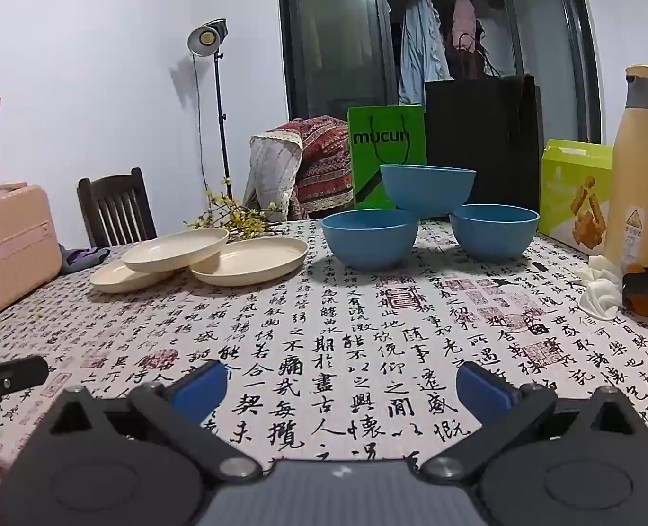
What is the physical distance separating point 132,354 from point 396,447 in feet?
1.014

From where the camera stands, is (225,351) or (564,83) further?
(564,83)

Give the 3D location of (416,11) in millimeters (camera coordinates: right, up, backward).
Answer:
(748, 2162, -2364)

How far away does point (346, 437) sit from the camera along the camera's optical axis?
8.87 inches

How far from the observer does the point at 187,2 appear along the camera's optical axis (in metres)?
1.783

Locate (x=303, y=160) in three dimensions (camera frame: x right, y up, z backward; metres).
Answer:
(-0.084, 0.402, -1.337)

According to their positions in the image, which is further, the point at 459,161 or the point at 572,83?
the point at 572,83

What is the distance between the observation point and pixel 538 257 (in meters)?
0.520

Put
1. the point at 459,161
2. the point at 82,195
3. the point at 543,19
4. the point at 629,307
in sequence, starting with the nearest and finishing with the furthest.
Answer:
the point at 629,307 → the point at 459,161 → the point at 82,195 → the point at 543,19

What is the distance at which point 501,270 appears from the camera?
479mm

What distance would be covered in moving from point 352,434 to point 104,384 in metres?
0.261

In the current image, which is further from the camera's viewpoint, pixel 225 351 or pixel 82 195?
pixel 82 195

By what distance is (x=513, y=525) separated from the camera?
3.5 centimetres

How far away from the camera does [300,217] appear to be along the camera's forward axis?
1220 millimetres

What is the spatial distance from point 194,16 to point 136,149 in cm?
117.8

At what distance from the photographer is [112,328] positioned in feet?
1.390

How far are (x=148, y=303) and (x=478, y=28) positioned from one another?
3.288 m

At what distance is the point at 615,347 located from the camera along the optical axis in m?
0.257

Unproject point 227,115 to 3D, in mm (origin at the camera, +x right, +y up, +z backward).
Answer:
(-591, 898, -1952)

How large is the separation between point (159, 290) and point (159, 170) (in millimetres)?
1351

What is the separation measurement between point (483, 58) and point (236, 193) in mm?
2485

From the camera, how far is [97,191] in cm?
108.6

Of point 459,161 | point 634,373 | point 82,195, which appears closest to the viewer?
point 634,373
